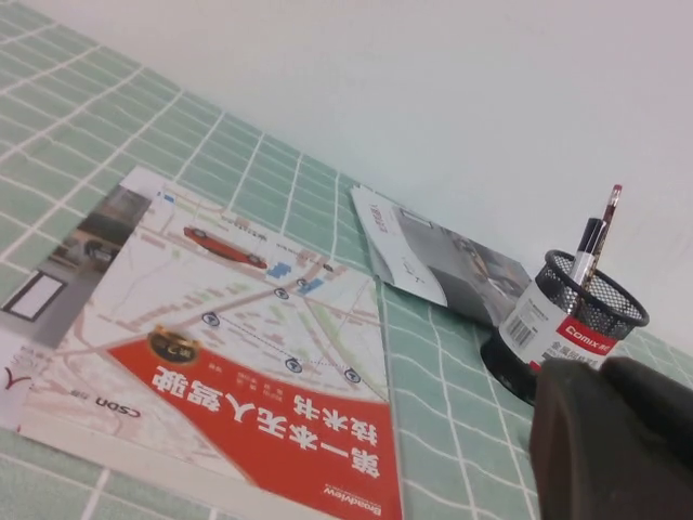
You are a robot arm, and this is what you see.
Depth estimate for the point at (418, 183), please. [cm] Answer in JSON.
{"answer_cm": 77.8}
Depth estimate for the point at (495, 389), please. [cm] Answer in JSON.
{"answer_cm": 51.8}
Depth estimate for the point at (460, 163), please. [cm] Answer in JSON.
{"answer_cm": 76.4}
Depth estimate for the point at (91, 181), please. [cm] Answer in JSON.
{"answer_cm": 48.8}
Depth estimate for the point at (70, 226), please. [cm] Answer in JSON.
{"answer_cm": 42.2}
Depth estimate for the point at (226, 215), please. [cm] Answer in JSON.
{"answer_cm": 50.0}
